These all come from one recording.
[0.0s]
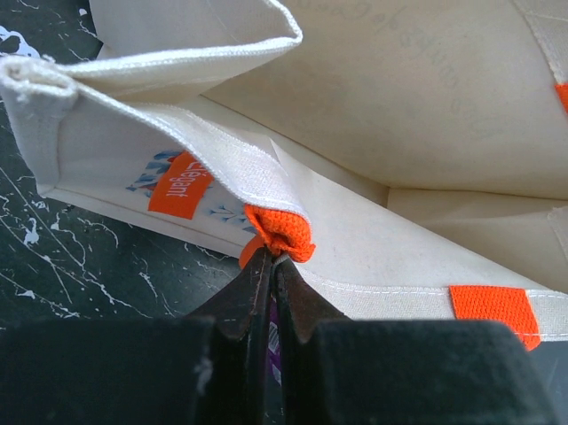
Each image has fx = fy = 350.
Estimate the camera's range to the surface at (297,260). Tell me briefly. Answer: Roughly 12.8 cm.
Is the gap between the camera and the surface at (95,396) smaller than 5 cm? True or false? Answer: true
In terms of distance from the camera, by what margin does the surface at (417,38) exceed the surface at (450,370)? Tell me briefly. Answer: 16.4 cm farther.
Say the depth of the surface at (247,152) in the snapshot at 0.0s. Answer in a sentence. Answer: I'd say 11.3 cm.
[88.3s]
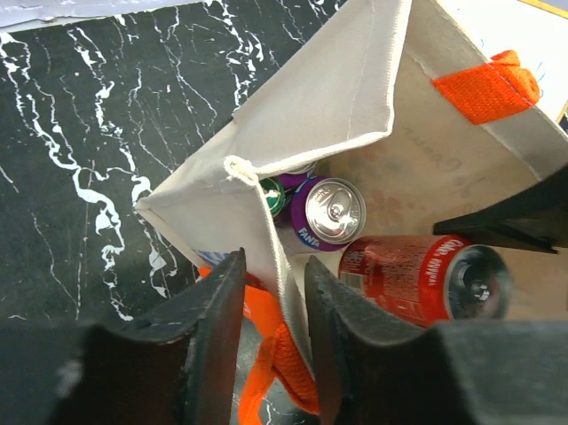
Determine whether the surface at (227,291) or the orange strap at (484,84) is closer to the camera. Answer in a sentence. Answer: Pretty sure it's the surface at (227,291).
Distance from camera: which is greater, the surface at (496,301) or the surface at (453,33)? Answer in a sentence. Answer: The surface at (496,301), it's more distant.
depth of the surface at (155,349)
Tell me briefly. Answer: 4.5 cm or so.
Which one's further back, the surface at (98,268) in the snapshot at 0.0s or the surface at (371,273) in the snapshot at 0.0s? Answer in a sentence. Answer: The surface at (98,268) in the snapshot at 0.0s is the more distant one.
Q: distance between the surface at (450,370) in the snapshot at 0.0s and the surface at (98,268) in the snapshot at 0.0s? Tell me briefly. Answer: Just about 32.0 cm.
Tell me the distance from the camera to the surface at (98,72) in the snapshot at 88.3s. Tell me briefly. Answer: 34.6 cm or so.
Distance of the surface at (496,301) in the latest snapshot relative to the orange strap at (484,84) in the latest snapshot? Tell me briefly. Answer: Roughly 12.6 cm.
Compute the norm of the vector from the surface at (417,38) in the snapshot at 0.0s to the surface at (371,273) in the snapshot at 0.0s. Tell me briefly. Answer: Around 13.4 cm.
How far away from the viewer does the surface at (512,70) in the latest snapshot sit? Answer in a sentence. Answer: I'd say 15.8 cm.
